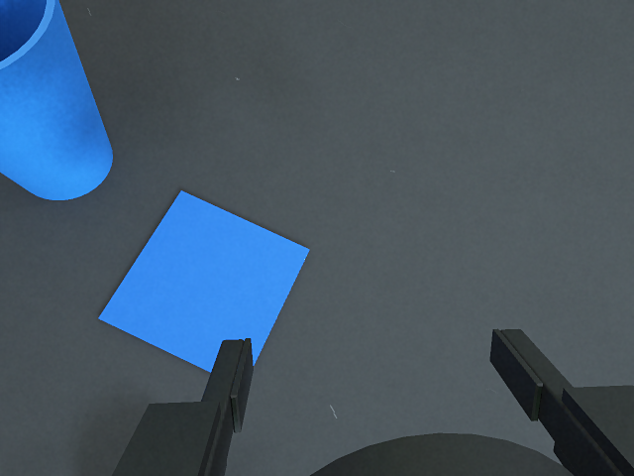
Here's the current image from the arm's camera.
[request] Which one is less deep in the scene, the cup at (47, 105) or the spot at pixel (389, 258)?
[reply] the cup at (47, 105)
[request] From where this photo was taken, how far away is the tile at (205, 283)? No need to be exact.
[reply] 10 inches
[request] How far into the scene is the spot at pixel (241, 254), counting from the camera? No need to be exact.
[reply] 10 inches
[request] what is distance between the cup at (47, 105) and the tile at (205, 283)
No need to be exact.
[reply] 4 inches
